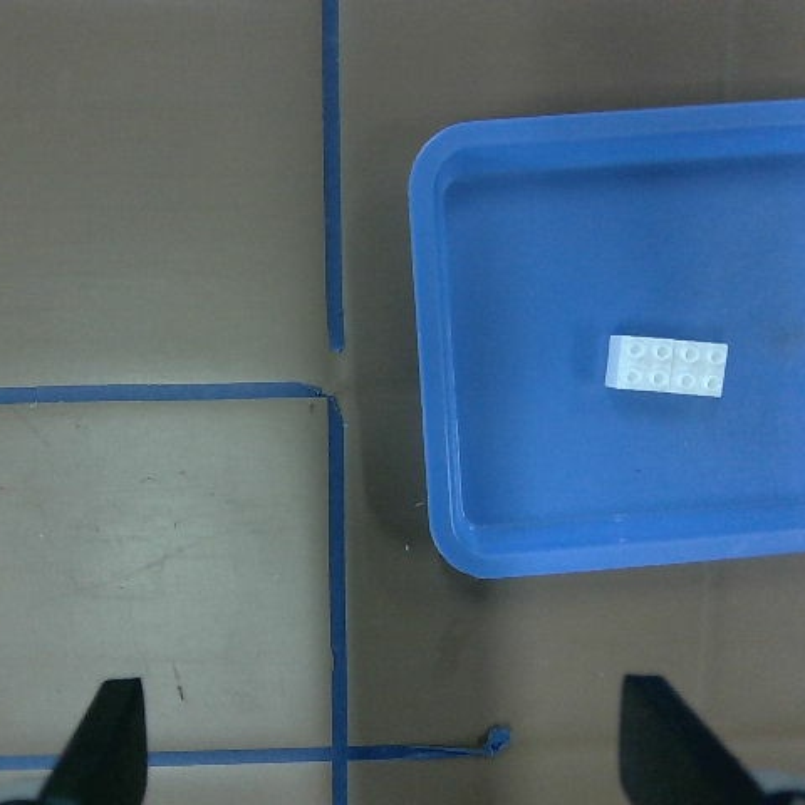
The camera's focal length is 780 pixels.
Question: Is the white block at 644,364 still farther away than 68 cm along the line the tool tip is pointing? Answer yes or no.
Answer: No

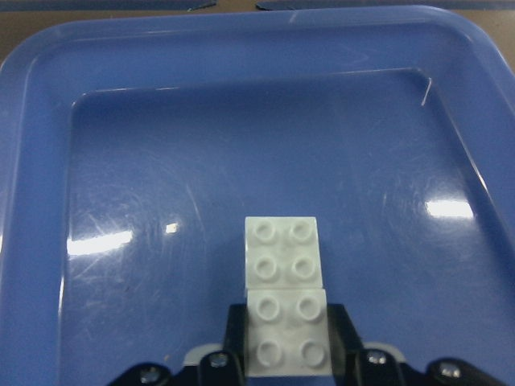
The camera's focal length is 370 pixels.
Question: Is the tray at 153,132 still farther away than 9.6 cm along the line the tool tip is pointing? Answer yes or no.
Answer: No

